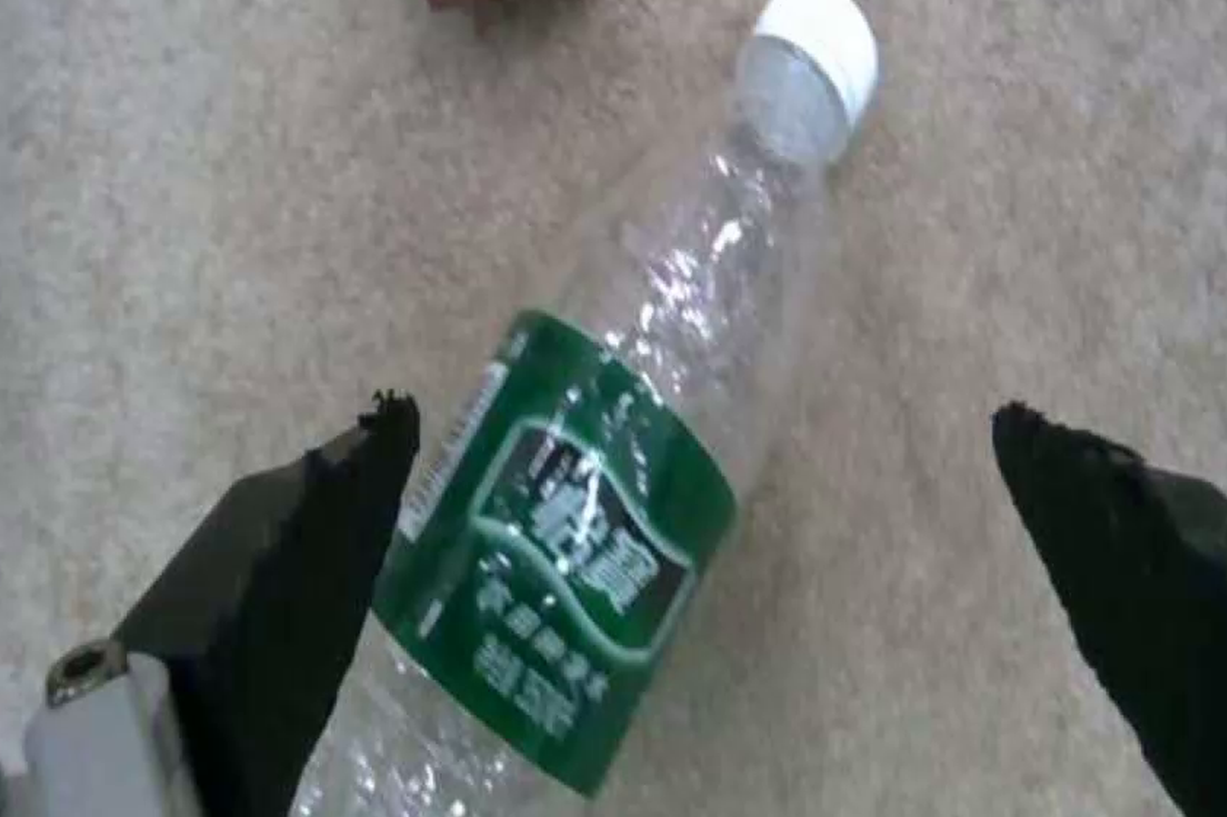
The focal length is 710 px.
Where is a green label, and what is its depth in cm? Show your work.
Position in the image: (566, 527)
Endpoints: (432, 475), (676, 619)
Size in the image = √((676 − 432)² + (619 − 475)²) = 283 px
Real size ≈ 5.2 cm
Distance from the camera = focal length × real size ÷ size in the image = 710 × 5.2 ÷ 283 = 13.0 cm
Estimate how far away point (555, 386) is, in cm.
13.3
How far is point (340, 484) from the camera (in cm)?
9.7
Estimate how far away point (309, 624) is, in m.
0.09
